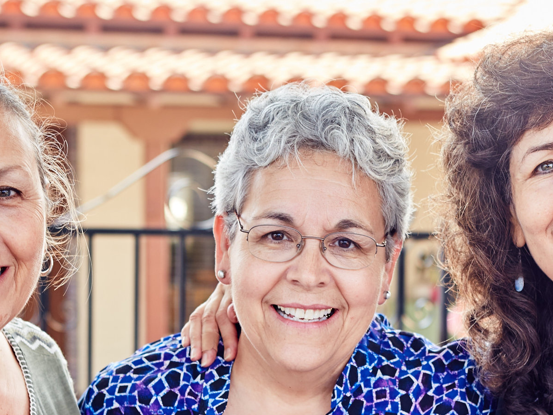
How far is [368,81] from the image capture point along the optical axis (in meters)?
7.11

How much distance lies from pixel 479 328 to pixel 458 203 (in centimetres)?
33

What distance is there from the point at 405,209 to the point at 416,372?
400 mm

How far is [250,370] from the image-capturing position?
2280mm

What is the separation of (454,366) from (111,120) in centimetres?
594

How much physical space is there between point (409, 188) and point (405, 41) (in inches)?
274

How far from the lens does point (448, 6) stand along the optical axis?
9.58 metres

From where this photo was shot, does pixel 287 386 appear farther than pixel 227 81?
No

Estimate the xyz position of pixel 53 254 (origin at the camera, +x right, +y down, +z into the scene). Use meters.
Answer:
(-0.59, 0.12, 2.51)

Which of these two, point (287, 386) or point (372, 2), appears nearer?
point (287, 386)

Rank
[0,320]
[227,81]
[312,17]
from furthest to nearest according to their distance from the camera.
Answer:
[312,17], [227,81], [0,320]

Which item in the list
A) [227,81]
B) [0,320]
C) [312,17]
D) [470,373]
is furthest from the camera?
[312,17]

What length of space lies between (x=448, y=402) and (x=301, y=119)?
0.76 meters

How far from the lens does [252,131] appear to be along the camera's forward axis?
7.23 feet

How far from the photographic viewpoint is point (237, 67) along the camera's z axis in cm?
750

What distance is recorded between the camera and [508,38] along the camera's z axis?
2.26 m

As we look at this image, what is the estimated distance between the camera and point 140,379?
2.23m

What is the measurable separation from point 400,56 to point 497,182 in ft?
21.6

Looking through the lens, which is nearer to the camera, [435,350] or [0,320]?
[0,320]

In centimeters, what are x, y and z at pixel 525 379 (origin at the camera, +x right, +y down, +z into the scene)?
(58, 40, 215)

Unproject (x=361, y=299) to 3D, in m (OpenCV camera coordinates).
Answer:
(0.19, 0.21, 2.13)

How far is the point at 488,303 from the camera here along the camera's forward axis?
2.33 m

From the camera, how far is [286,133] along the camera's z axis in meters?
2.15
